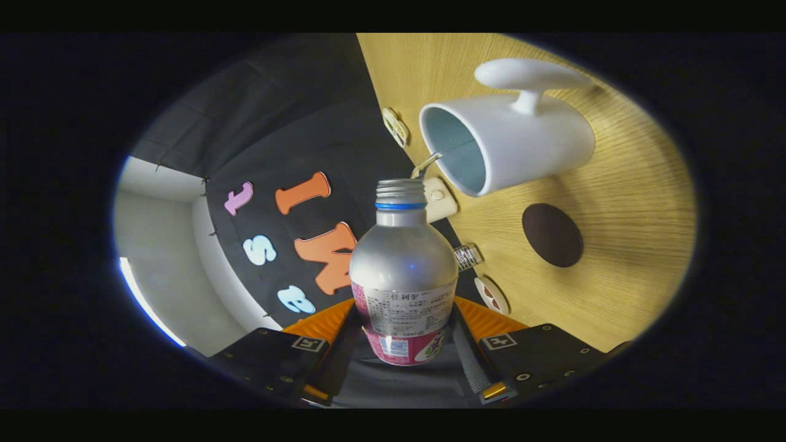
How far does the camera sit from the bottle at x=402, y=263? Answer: About 9.6cm.
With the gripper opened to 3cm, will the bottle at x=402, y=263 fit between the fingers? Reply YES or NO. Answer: NO.
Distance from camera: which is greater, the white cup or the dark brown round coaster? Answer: The dark brown round coaster.
